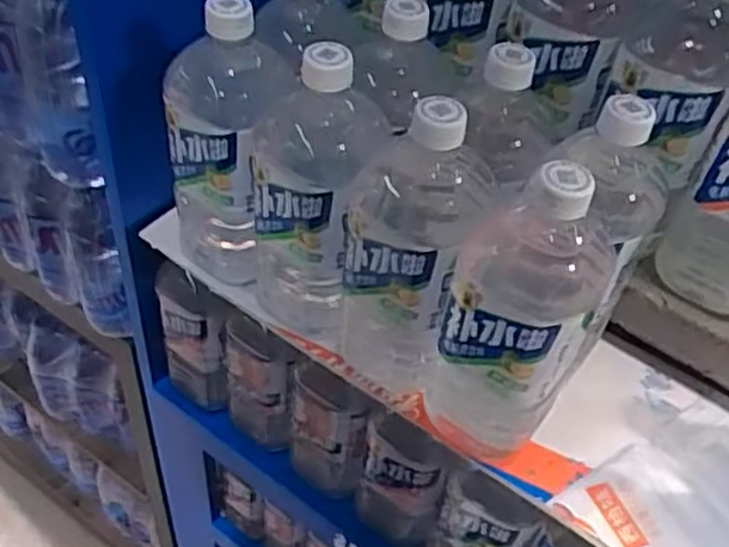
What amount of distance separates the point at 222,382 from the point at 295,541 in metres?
0.25

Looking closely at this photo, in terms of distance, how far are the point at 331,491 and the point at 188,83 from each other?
1.367 feet

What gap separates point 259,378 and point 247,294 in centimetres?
10.6

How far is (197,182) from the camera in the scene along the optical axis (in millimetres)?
556

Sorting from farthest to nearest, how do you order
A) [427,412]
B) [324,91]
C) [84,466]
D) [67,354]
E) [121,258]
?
1. [84,466]
2. [67,354]
3. [121,258]
4. [427,412]
5. [324,91]

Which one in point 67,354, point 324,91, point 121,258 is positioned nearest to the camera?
point 324,91

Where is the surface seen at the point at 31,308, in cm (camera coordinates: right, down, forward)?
(-46.5, 4.9, 107.6)

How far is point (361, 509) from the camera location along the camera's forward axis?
2.419ft

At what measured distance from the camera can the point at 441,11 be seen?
550mm

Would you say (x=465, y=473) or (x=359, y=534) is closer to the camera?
(x=465, y=473)

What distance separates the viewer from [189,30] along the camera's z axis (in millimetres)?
531

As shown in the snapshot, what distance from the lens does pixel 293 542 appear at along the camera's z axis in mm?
905

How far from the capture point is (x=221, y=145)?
20.32 inches

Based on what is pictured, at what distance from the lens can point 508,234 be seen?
1.427 ft

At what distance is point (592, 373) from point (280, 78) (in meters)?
0.33

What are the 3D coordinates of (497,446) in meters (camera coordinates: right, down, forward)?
(0.092, 0.120, 0.534)

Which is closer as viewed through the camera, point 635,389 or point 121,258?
point 635,389

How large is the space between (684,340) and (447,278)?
0.22 m

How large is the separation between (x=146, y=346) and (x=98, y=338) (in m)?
0.08

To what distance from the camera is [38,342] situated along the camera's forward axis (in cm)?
104.5

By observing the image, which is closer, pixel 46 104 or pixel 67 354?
pixel 46 104

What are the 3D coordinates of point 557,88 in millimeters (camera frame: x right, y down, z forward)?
(133, -127, 532)

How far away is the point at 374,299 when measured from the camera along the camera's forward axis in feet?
1.64
